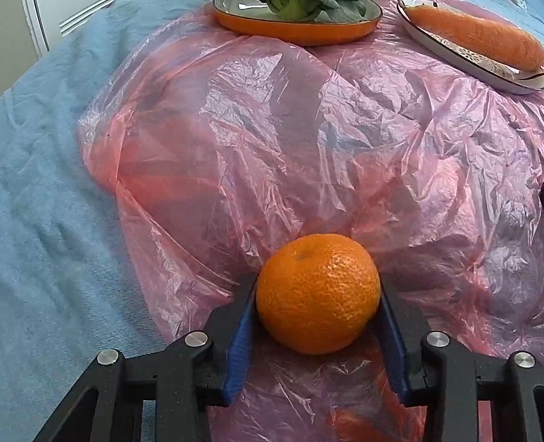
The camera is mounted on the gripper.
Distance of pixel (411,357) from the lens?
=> The camera is 6.9 centimeters from pixel (411,357).
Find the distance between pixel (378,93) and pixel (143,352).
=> About 18.3 centimeters, straight-line.
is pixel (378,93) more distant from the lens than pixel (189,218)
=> yes
